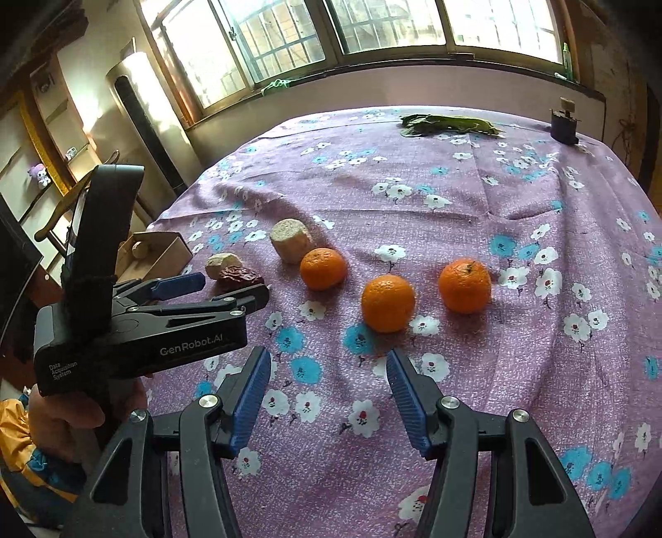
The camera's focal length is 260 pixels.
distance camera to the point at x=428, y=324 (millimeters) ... 157
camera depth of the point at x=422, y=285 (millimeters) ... 174
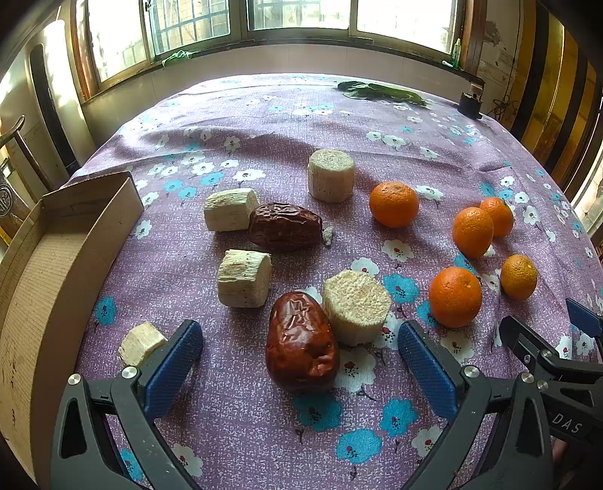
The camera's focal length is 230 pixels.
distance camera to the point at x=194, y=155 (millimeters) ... 221
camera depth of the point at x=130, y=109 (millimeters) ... 1042
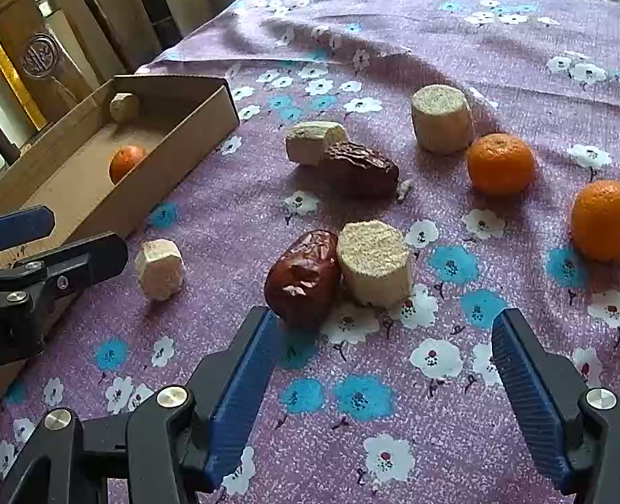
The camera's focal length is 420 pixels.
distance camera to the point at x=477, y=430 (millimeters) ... 139
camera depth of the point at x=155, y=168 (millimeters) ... 270
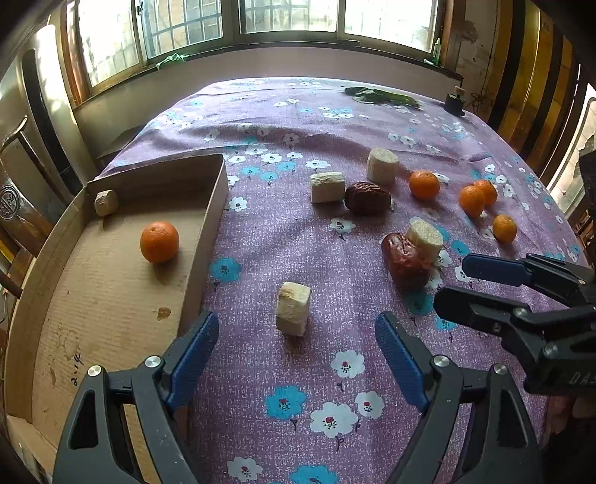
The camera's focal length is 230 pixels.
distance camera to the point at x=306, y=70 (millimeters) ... 963
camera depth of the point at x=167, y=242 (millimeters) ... 154
